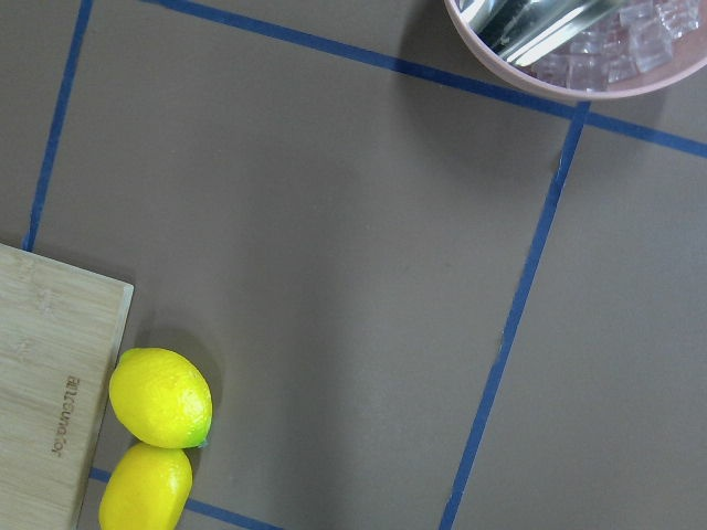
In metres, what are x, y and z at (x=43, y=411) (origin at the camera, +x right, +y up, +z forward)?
(-0.263, -0.125, 0.431)

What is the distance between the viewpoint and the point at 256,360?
16.82 inches

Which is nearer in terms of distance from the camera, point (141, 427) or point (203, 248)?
point (141, 427)

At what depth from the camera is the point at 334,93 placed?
404 mm

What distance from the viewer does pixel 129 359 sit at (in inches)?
15.59

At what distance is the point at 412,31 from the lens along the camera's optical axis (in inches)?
15.59

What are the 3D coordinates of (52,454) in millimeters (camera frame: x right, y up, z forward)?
(-258, -163, 434)

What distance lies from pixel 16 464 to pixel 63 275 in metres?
0.171

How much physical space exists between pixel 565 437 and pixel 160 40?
45.8cm

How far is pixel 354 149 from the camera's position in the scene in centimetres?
40.7

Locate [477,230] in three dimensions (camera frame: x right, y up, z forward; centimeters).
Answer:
(9.7, 2.6, 40.5)

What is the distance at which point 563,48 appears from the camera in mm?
337

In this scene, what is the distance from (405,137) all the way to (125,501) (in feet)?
1.160

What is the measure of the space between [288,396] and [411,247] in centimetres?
16.1

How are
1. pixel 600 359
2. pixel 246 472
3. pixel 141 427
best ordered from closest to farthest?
pixel 141 427 < pixel 600 359 < pixel 246 472

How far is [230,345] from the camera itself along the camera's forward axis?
0.428m

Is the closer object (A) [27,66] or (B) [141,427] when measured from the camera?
(B) [141,427]

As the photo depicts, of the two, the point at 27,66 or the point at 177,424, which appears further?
the point at 27,66

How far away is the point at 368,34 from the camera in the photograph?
39.9 centimetres

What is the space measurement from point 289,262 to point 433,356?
5.52 inches

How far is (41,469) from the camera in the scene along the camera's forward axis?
1.428 feet

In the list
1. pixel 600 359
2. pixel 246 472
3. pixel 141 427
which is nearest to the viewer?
pixel 141 427

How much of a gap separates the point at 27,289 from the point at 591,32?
0.469m
